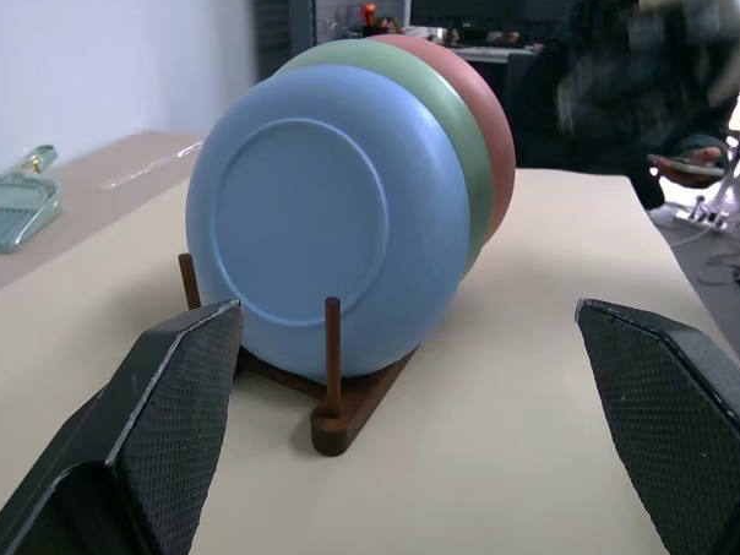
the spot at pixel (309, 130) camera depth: 25 cm.
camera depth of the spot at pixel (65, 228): 51 cm.
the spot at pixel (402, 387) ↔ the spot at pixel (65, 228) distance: 42 cm.
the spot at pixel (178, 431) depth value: 7 cm.
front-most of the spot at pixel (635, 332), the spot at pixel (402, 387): The spot at pixel (635, 332).
